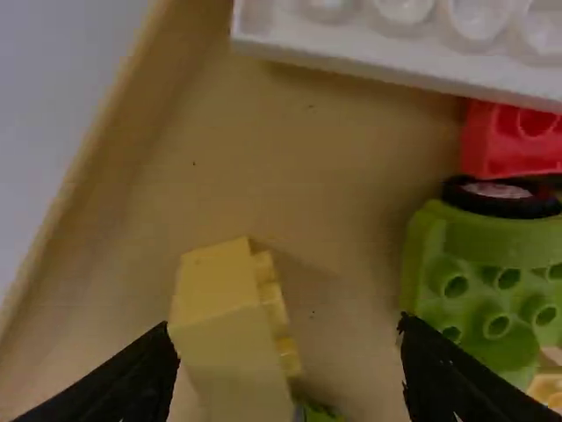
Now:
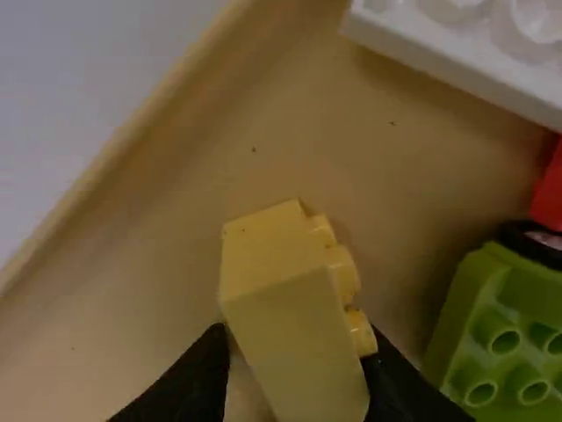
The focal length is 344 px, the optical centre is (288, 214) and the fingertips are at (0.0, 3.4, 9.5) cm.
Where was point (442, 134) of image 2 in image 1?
[361, 115]
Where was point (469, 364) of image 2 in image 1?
[430, 312]
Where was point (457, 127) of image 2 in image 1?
[375, 105]
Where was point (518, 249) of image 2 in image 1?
[456, 202]
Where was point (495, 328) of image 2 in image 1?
[444, 277]
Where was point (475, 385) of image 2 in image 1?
[440, 329]
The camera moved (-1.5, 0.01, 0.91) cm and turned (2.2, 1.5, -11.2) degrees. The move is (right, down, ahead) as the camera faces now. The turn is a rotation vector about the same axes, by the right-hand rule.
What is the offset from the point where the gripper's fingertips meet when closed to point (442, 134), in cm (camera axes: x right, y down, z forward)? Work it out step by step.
In image 1: (361, 115)
Lens distortion: small
With the camera's turn undone = (361, 115) rotated by (-2.2, -1.5, 11.2) degrees = (367, 144)
Disparity in x = 367 - 442 = -75 px
Pixels from centre = 367 - 288 = 79 px
Depth = (focal length × move right - pixels from centre × move ahead) / disparity = (344 × (-1.5) - 79 × 0.91) / (-75) = (-516 - 71.89) / (-75) = -587.89 / (-75) = 7.8 cm
Right of the camera = (x - centre x) × depth / focal length = (442 - 288) × 7.8 / 344 = 3.5 cm
Down from the camera = (y - centre y) × depth / focal length = (134 - 214) × 7.8 / 344 = -1.8 cm
Offset = (right, down, depth) - fingertips = (3.5, -1.8, 7.8) - (0.0, 3.4, 9.5) = (3.5, -5.2, -1.7) cm
Between the fingers? no
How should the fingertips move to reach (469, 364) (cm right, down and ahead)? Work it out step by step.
In image 1: (430, 312)
Lens distortion: small
With the camera's turn undone = (430, 312) rotated by (-2.2, -1.5, 11.2) degrees = (398, 350)
Disparity in x = 398 - 469 = -71 px
Pixels from centre = 398 - 288 = 110 px
Depth = (focal length × move right - pixels from centre × move ahead) / disparity = (344 × (-1.5) - 110 × 0.91) / (-71) = (-516 - 100.1) / (-71) = -616.1 / (-71) = 8.7 cm
Right of the camera = (x - centre x) × depth / focal length = (469 - 288) × 8.7 / 344 = 4.6 cm
Down from the camera = (y - centre y) × depth / focal length = (364 - 214) × 8.7 / 344 = 3.8 cm
Offset = (right, down, depth) - fingertips = (4.6, 3.8, 8.7) - (0.0, 3.4, 9.5) = (4.6, 0.4, -0.8) cm
Between the fingers? maybe
